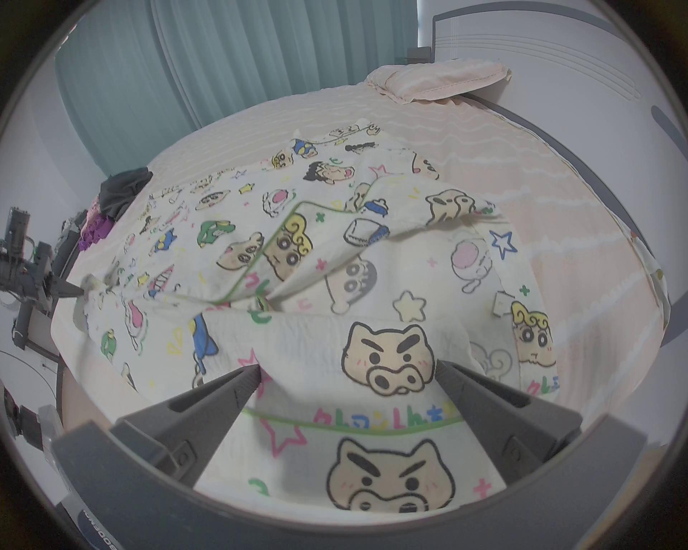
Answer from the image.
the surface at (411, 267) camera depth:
126 millimetres
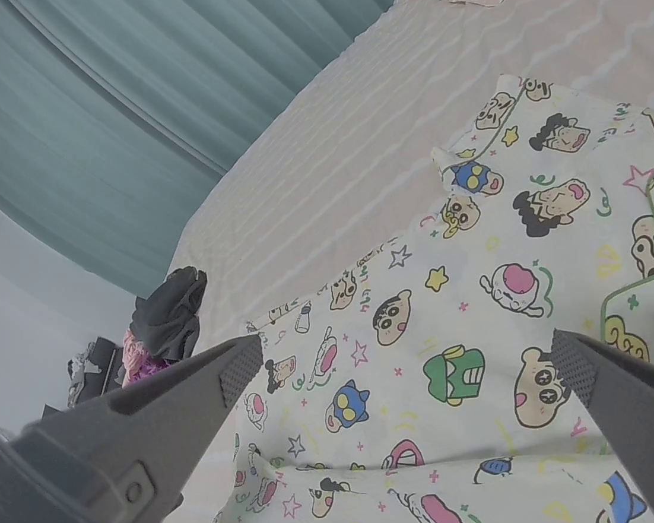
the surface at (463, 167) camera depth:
263 millimetres
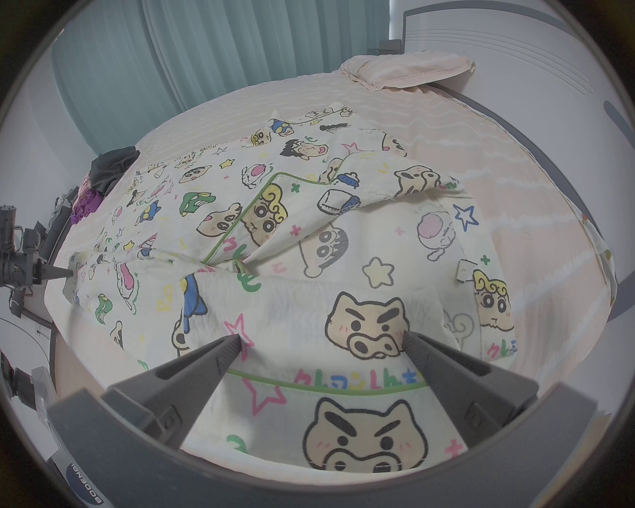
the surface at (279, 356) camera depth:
85 millimetres
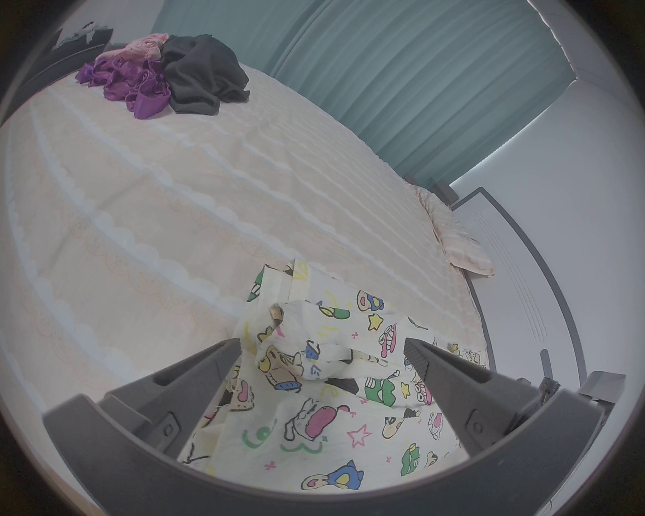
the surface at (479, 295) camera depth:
737 millimetres
